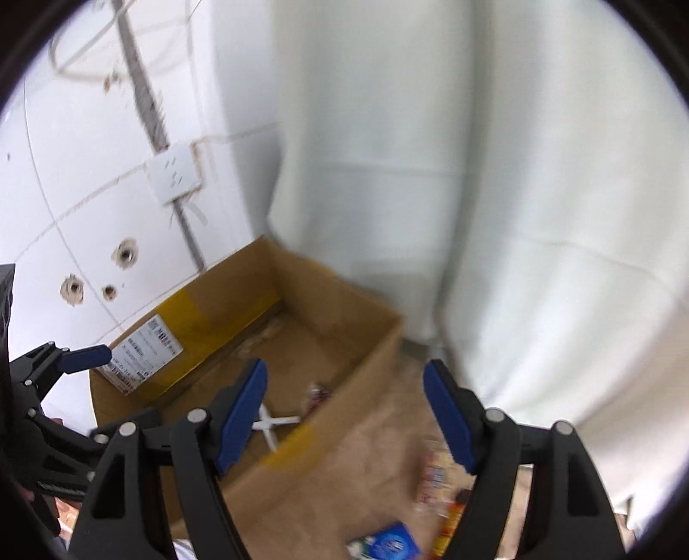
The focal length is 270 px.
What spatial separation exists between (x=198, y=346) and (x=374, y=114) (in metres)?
0.36

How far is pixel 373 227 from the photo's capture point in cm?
23.8

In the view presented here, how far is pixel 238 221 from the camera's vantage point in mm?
412

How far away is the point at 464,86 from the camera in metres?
0.12

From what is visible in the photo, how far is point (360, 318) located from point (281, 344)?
164 mm

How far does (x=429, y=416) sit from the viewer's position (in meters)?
0.34

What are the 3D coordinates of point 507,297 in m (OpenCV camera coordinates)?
(0.150, 0.006, 0.211)

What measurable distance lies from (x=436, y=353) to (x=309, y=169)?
339mm

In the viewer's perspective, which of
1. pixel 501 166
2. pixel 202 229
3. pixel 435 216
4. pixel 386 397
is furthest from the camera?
pixel 202 229

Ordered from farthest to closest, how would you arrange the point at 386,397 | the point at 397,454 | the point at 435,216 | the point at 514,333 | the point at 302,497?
the point at 386,397
the point at 397,454
the point at 302,497
the point at 514,333
the point at 435,216

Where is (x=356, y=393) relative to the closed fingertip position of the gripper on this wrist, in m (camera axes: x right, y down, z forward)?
(0.011, 0.065, 0.124)

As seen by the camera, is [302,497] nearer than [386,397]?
Yes

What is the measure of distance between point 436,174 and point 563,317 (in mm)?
181

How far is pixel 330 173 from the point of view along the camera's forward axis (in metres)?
0.21

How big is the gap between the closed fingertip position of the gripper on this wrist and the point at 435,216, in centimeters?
14.6

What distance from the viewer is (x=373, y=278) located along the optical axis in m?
0.29

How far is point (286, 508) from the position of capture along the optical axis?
25.0cm

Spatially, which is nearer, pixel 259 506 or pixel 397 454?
pixel 259 506

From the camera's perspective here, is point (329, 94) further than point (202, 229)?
No

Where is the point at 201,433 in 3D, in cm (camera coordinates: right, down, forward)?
(-4.3, 4.3, 6.3)

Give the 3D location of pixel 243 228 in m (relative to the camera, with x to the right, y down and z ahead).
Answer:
(-0.169, -0.106, 0.412)

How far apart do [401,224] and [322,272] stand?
13.2 centimetres

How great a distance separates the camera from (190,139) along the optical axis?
0.32 meters

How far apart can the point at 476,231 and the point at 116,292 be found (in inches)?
20.95

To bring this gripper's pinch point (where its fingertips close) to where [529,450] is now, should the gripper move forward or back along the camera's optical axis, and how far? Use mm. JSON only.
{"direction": "back", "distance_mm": 73}

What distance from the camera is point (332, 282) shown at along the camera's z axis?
1.065 ft

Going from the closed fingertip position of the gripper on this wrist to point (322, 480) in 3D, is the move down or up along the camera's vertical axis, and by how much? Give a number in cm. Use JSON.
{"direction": "down", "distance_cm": 21.1}
